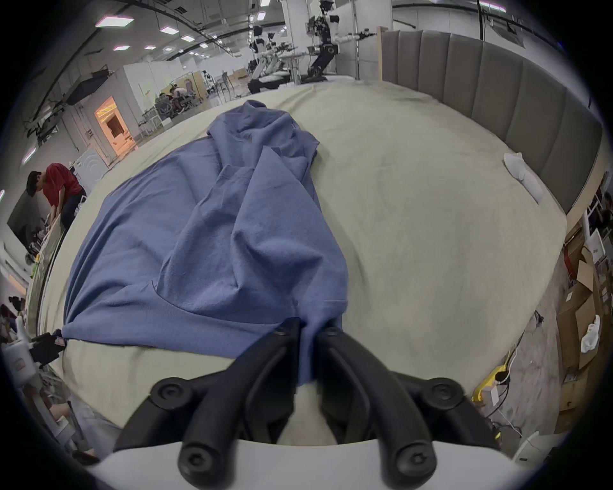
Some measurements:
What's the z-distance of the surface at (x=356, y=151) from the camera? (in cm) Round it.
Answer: 23 centimetres, roughly.
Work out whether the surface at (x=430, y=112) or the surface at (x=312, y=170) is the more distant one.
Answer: The surface at (x=430, y=112) is the farther one.
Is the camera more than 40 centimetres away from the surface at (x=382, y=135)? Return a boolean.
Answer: false
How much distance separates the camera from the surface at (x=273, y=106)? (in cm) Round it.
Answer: I'd say 42 centimetres.
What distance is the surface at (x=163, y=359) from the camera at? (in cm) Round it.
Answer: That's 10 centimetres.
